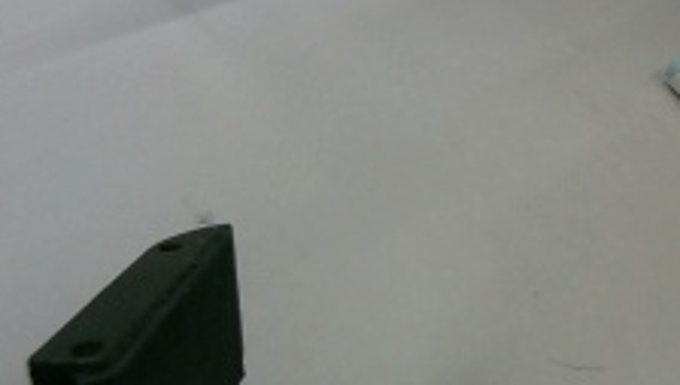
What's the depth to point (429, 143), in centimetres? 21.5 cm
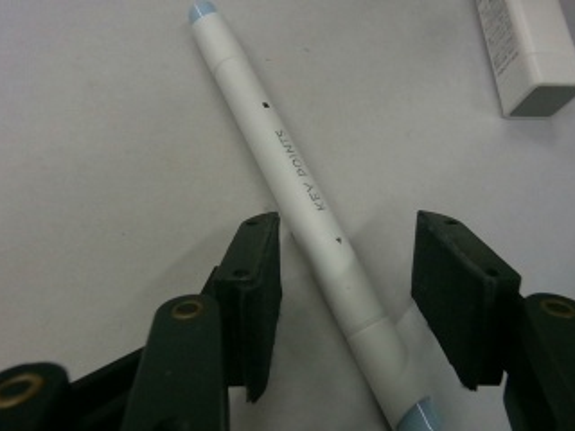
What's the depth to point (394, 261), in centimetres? 11.5 cm
